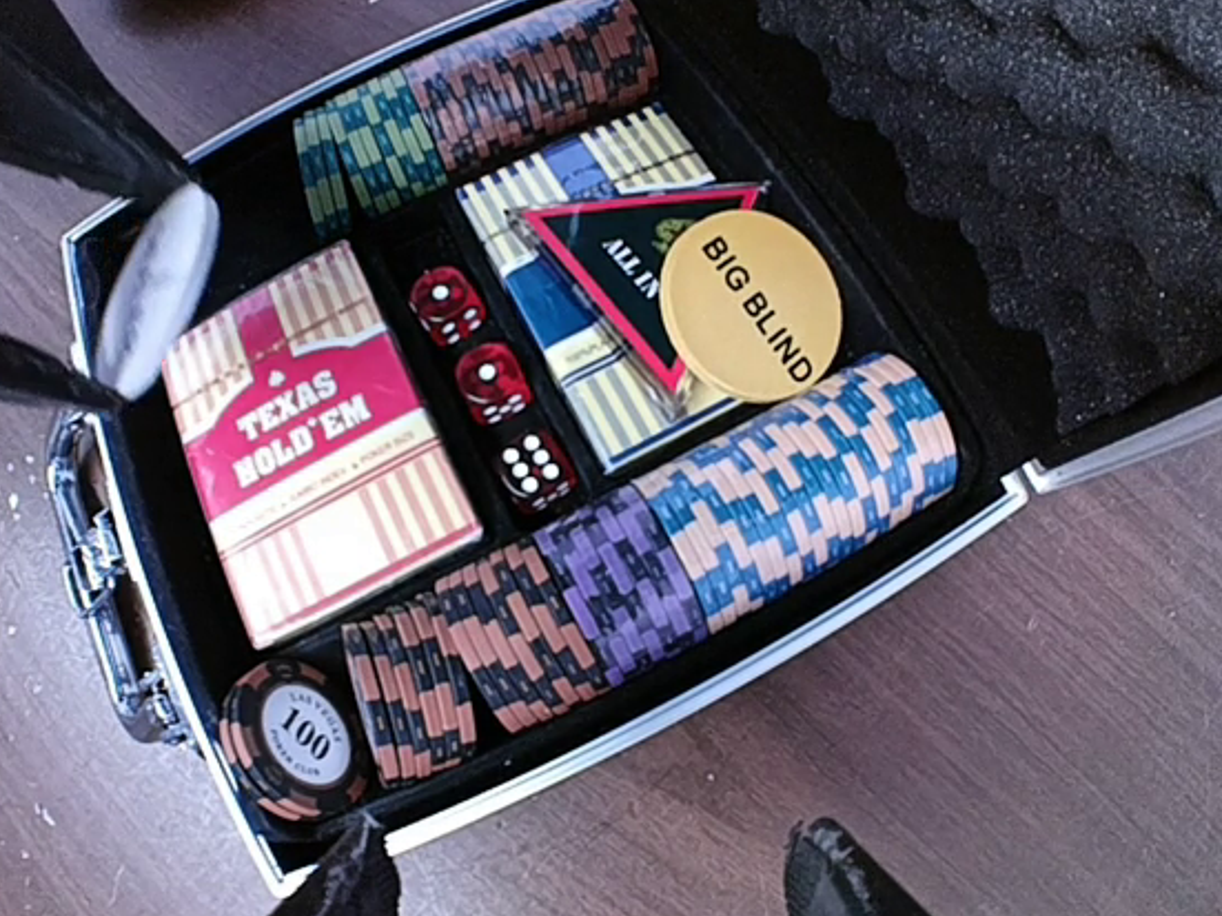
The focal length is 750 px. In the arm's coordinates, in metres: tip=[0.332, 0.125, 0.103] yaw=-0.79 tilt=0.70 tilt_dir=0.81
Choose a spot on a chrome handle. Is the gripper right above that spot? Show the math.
Chrome handle: pixel (94, 571)
Spot straight below the gripper: (603, 777)
Gap right in the image: about -0.137 m
Gap up in the image: about 0.049 m
Image right, in the arm's axes = (cos(yaw), sin(yaw)) = (cos(-0.79), sin(-0.79)) = (0.704, -0.710)
Image up, in the arm's axes = (-sin(yaw), cos(yaw)) = (0.710, 0.704)
Move = gap right * image right + gap up * image up = -0.137 * (0.704, -0.710) + 0.049 * (0.710, 0.704) = (-0.062, 0.132) m
Target = tip + move = (0.332, 0.125) + (-0.062, 0.132) = (0.270, 0.257) m
Distance to move = sqrt((-0.062)^2 + 0.132^2) = 0.146 m
Lined up (within 0.02 m)? 0.146 >= 0.02, so no
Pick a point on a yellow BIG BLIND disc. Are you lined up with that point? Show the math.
Yellow BIG BLIND disc: pixel (750, 298)
Spot straight below the gripper: (603, 777)
Gap right in the image: about 0.038 m
Gap up in the image: about 0.110 m
Image right, in the arm's axes = (cos(yaw), sin(yaw)) = (cos(-0.79), sin(-0.79)) = (0.704, -0.710)
Image up, in the arm's axes = (-sin(yaw), cos(yaw)) = (0.710, 0.704)
Move = gap right * image right + gap up * image up = 0.038 * (0.704, -0.710) + 0.110 * (0.710, 0.704) = (0.105, 0.050) m
Target = tip + move = (0.332, 0.125) + (0.105, 0.050) = (0.437, 0.175) m
Distance to move = sqrt(0.105^2 + 0.050^2) = 0.116 m
Lined up (within 0.02 m)? 0.116 >= 0.02, so no
